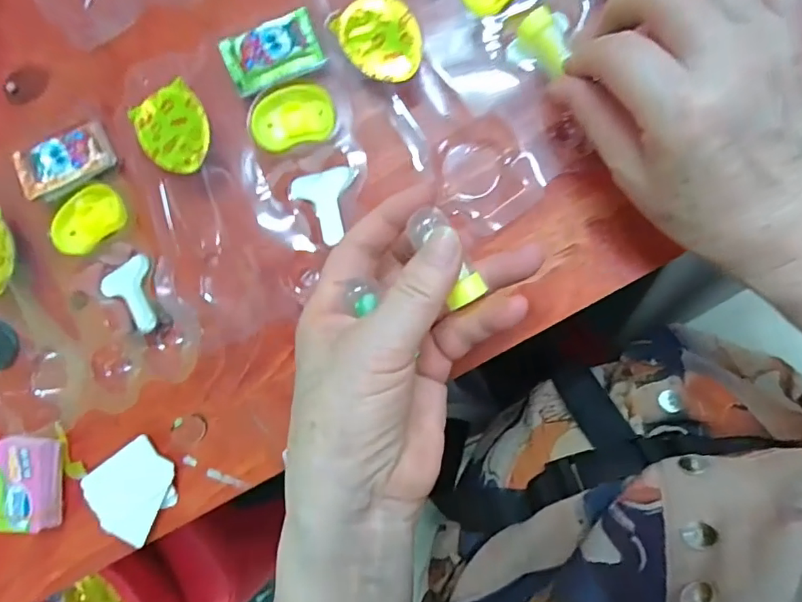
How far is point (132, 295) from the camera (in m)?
0.298
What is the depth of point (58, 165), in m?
0.299
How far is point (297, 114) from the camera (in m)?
0.280
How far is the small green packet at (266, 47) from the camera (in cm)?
28.6
